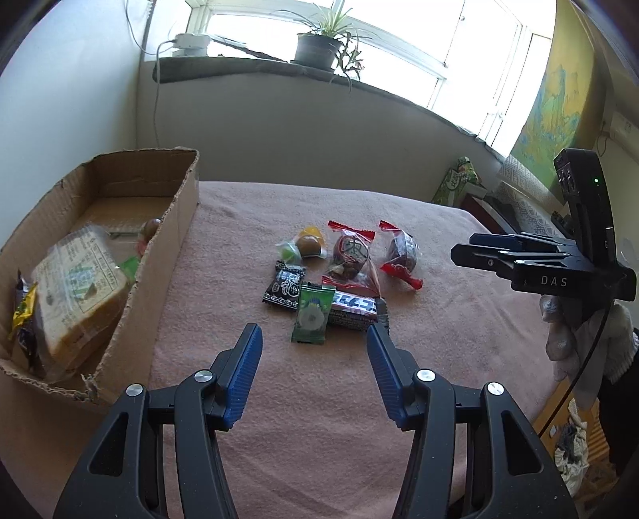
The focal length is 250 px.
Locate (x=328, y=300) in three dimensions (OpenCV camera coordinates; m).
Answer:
(0.010, 0.025, 0.177)

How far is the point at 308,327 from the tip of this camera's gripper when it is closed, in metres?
0.047

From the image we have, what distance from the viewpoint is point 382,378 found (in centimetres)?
8.8

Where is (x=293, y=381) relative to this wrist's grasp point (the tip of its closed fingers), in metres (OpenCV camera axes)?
(-0.014, 0.043, 0.020)

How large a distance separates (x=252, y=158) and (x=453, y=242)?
23.61 inches

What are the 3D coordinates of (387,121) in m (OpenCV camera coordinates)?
(0.243, -0.481, 0.697)

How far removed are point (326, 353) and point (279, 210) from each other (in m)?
0.184

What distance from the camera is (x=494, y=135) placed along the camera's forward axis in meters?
1.545

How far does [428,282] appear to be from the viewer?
10.41 inches

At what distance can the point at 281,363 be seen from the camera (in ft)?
0.520

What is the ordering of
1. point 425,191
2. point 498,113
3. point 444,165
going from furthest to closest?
point 498,113 → point 425,191 → point 444,165

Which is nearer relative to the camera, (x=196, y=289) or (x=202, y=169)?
(x=196, y=289)

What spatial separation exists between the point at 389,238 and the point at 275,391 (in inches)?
9.38

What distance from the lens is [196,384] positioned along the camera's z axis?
0.070m

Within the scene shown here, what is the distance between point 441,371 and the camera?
18.0 cm

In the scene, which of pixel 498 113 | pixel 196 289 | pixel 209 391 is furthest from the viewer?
pixel 498 113

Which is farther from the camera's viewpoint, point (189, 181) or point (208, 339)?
point (189, 181)

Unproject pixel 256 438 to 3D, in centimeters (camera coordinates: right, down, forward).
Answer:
(-3.4, 10.3, 11.6)

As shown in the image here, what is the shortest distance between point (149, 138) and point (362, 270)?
28.09 inches

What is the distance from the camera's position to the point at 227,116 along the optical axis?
1.861 ft

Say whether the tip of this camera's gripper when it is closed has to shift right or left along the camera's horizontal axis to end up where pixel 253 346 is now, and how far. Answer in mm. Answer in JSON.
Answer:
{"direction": "left", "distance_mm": 27}

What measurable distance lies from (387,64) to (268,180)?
4.067 ft

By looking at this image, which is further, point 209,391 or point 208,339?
point 208,339

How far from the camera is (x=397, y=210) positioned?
1.222 feet

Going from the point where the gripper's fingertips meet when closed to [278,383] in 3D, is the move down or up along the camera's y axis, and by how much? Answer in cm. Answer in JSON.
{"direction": "down", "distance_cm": 4.3}

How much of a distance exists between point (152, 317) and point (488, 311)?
1.141ft

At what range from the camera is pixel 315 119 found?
25.40 inches
